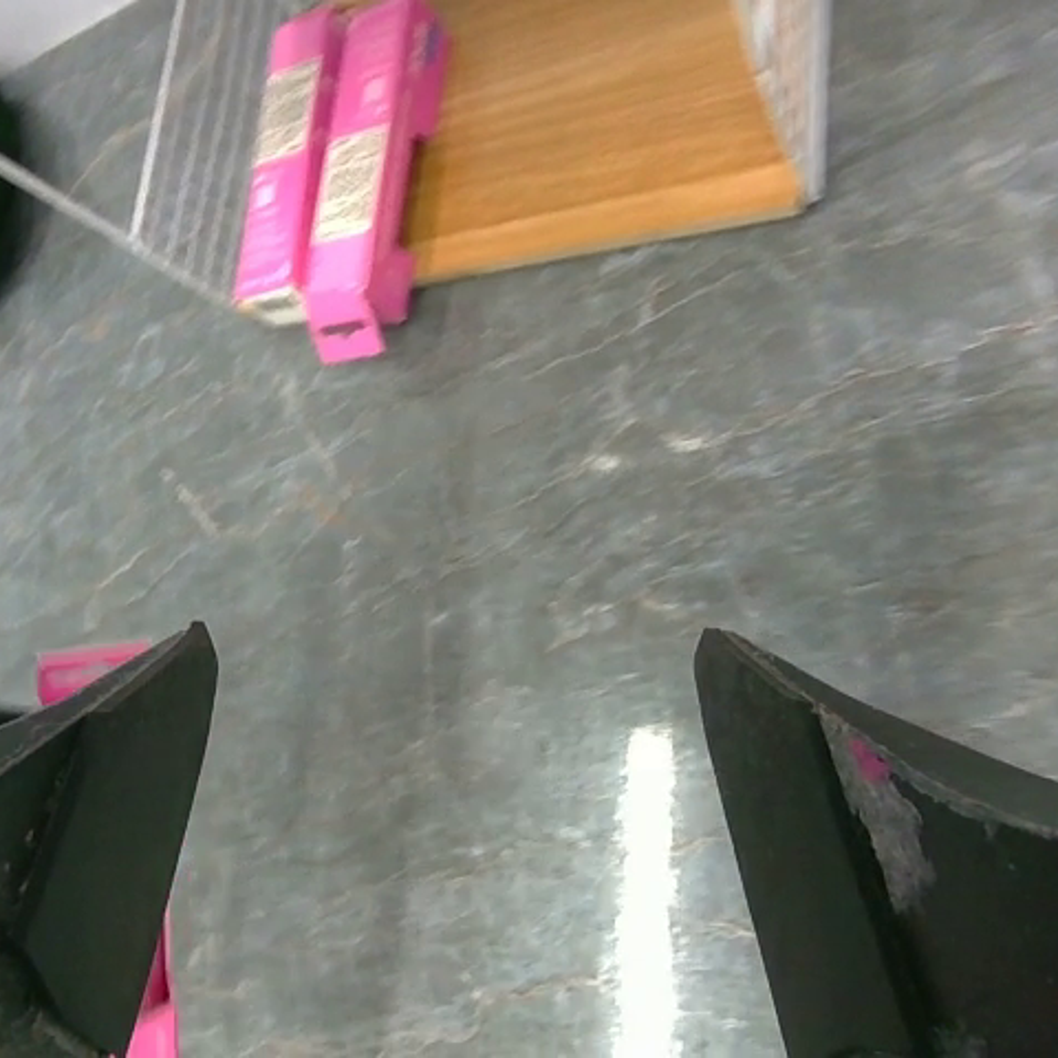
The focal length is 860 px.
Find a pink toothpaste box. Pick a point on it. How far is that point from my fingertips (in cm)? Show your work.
Where the fingertips would meet: at (454, 651), depth ≈ 14.9 cm
Pink toothpaste box: at (393, 49), depth ≈ 40.0 cm
Forward = object depth - fingertip depth = 40.0 - 14.9 = 25.1 cm
Right of the fingertips ≈ -3.2 cm
Down from the fingertips ≈ -24.6 cm
Total distance = √(forward² + right² + down²) = √(25.1² + (-3.2)² + (-24.6)²) = 35.3 cm
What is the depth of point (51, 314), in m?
0.594
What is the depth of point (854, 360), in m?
0.307
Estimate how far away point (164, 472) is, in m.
0.494
